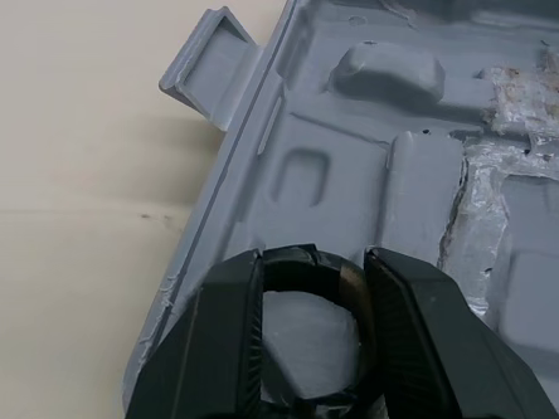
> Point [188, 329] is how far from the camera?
Around 0.070 m.
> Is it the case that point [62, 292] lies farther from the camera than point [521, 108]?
No.
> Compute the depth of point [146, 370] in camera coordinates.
Around 0.066 m.
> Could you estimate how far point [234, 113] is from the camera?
Around 0.148 m.
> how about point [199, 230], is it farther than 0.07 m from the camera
Yes.
